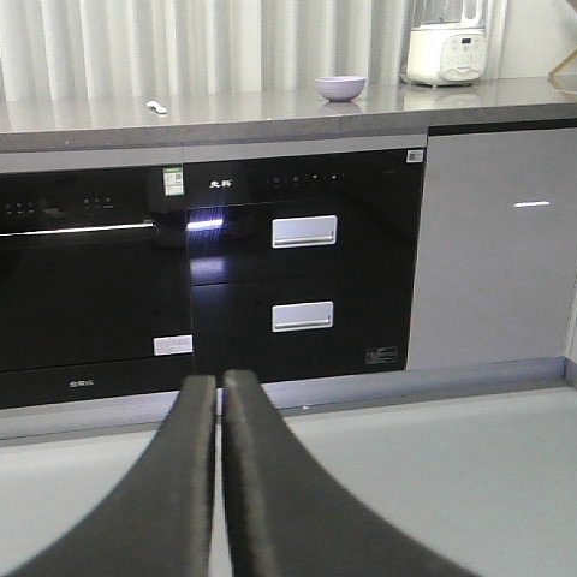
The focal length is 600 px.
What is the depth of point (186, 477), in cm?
8.0
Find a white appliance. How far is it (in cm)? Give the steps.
Pixel: (446, 45)
Opposite edges: (408, 43), (486, 43)
Size in the image = 486 − 408 = 78 px
Actual size ≈ 22.3 cm
Distance from the camera = focal length × actual size / size in the image = 600 × 22.3 / 78 = 171.5 cm
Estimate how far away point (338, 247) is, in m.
1.501
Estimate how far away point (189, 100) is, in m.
1.744
